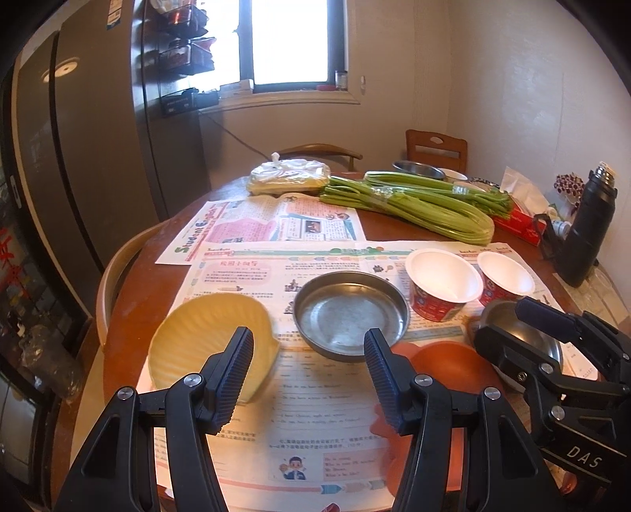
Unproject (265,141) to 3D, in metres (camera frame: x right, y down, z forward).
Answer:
(-0.265, -0.735, 1.241)

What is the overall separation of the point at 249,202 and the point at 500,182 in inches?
46.76

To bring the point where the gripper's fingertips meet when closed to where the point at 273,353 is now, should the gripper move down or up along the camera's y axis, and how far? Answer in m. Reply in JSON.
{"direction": "down", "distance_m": 0.045}

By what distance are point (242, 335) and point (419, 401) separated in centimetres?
7.9

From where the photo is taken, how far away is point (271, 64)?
102.6cm

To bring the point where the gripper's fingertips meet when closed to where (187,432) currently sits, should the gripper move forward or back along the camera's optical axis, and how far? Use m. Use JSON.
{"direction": "back", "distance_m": 0.080}

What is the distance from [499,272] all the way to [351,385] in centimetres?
30.5

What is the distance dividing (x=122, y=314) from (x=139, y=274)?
9.5 centimetres

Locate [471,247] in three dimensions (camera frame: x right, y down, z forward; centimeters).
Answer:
(32.1, -4.5, 41.4)

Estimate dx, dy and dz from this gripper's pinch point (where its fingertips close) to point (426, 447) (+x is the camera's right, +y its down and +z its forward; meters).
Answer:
(0.030, 0.012, -0.085)

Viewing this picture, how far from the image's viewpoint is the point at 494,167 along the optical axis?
913mm

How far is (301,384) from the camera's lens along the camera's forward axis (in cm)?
22.2

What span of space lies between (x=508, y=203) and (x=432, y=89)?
4.080 ft

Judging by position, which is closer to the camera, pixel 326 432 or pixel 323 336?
pixel 326 432

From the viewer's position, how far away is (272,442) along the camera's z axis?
0.572 ft

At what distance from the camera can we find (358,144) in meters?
1.294

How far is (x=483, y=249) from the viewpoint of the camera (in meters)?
0.408

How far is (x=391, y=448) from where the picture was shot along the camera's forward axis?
147 mm

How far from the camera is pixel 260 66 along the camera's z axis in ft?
3.362

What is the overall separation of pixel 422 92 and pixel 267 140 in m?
1.006

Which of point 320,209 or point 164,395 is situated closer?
point 164,395

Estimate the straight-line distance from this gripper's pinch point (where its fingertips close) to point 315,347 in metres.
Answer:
0.117

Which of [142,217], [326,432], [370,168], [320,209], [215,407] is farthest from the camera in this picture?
[370,168]

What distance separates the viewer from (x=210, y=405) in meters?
0.066

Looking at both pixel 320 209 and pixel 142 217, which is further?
pixel 142 217

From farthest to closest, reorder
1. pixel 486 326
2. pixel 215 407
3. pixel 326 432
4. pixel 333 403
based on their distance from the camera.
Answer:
pixel 333 403 > pixel 326 432 > pixel 486 326 > pixel 215 407

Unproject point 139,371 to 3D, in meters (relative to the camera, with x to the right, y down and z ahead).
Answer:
(-0.202, 0.120, 0.215)
